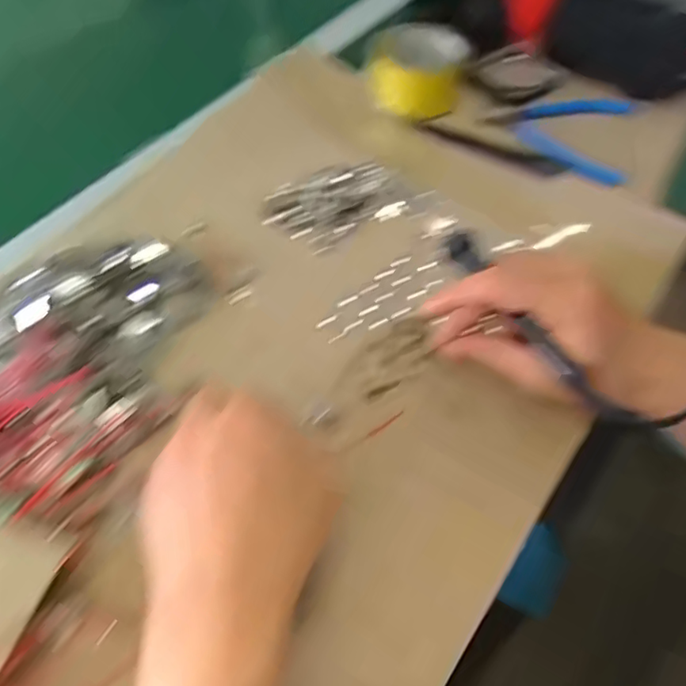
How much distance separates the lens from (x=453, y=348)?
0.382 meters

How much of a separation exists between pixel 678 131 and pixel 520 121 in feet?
0.459

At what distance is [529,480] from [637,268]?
24.4 cm

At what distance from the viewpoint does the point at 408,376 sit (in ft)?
1.263

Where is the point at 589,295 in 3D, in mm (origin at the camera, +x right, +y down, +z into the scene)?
(143, -28, 331)

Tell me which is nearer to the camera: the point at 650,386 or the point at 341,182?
the point at 650,386

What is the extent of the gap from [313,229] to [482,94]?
0.731 feet

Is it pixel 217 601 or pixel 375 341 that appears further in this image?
pixel 375 341

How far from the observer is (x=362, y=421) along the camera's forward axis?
14.39 inches

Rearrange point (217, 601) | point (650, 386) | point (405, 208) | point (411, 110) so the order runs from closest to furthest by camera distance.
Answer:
point (217, 601)
point (650, 386)
point (405, 208)
point (411, 110)

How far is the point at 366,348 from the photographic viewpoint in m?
0.399

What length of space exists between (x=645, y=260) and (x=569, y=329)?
0.693 ft

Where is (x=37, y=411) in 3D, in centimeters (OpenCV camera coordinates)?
(-18.6, 4.2, 34.6)

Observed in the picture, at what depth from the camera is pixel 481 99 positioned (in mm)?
539

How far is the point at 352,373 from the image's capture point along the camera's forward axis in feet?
1.261

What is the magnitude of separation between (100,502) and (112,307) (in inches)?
5.48

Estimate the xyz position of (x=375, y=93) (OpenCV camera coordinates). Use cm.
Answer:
(3.1, -23.2, 53.0)

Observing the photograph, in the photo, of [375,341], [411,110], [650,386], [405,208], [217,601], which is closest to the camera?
[217,601]

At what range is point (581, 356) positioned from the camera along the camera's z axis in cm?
32.4

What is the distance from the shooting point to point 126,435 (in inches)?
13.93

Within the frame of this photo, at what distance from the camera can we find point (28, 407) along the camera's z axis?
0.346 m

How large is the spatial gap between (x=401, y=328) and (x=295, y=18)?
947mm

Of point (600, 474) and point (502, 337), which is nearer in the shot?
point (502, 337)
